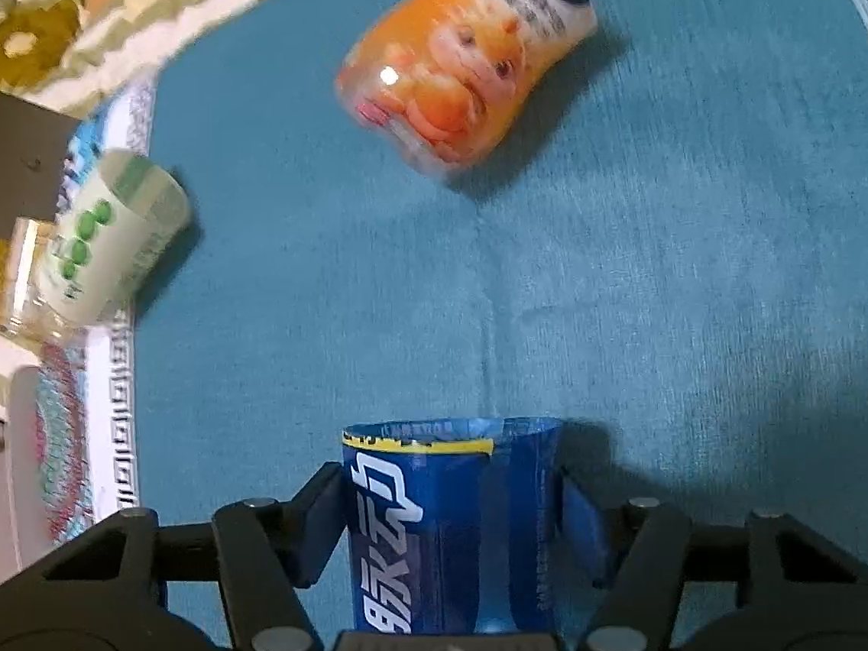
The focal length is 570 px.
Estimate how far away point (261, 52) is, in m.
0.28
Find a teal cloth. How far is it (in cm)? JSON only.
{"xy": [695, 259], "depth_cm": 17.1}
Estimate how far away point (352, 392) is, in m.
0.23
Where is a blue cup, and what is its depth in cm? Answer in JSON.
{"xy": [448, 507], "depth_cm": 11.8}
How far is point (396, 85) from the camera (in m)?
0.16
